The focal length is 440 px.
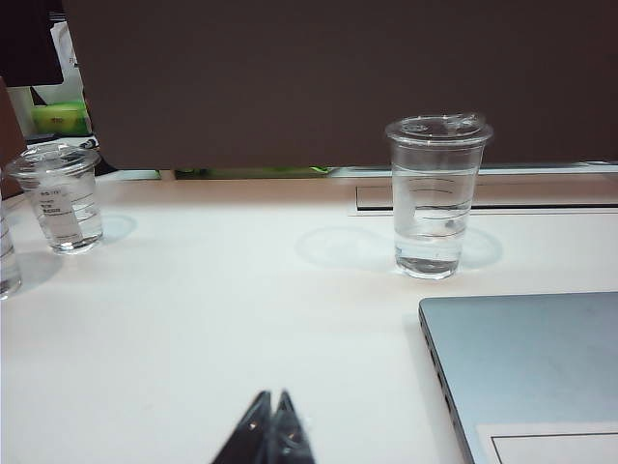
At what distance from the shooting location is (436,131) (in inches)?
15.18

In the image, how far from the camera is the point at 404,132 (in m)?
0.391

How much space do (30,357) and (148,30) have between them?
47.2cm

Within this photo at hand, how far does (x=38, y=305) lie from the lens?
427 mm

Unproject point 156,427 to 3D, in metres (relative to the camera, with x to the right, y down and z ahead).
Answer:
(-0.107, 0.130, 0.294)

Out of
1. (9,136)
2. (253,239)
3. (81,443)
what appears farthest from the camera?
(9,136)

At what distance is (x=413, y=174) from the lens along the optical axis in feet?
1.279

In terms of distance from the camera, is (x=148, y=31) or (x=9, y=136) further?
(x=9, y=136)

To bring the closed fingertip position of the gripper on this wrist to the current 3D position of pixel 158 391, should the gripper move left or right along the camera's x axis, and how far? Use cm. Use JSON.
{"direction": "left", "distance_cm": 10.7}

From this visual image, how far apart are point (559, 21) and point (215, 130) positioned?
1.674 ft

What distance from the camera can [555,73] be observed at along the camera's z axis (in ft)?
2.031

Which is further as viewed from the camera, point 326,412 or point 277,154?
point 277,154

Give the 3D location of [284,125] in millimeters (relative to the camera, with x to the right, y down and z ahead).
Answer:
(-51, -168, 681)

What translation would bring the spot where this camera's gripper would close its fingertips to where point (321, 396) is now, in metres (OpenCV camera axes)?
(0.012, 0.078, 0.217)

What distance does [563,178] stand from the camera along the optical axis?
0.680 metres

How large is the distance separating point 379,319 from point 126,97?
0.535m

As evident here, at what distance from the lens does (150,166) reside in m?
0.734

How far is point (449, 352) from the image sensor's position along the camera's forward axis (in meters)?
0.317

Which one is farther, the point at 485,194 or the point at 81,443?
the point at 485,194

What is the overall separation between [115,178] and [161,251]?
323 mm

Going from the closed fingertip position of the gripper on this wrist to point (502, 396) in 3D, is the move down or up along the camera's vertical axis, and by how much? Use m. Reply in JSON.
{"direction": "down", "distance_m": 0.066}

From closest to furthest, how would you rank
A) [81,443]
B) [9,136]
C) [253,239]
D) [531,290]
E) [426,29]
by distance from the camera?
1. [81,443]
2. [531,290]
3. [253,239]
4. [426,29]
5. [9,136]

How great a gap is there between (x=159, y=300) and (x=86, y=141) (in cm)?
65.6

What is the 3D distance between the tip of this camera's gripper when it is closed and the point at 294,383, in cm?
24.1

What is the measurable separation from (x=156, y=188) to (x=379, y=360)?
512 millimetres

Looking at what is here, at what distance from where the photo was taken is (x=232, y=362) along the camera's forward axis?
348mm

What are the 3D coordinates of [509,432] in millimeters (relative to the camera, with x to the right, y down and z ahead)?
(111, 116, 256)
